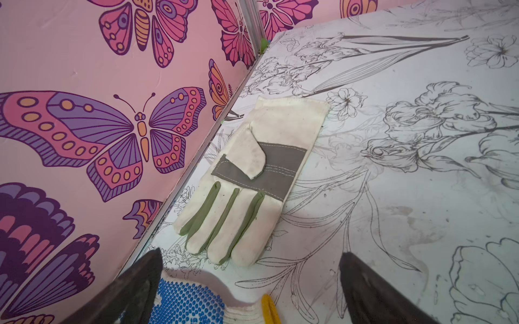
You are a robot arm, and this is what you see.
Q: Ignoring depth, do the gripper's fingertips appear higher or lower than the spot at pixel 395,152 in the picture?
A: lower
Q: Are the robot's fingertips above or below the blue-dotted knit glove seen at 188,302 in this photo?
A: above
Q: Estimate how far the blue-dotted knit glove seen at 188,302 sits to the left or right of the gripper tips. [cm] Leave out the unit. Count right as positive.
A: -6.0
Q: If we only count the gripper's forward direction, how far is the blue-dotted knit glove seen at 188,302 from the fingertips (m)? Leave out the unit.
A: 0.035
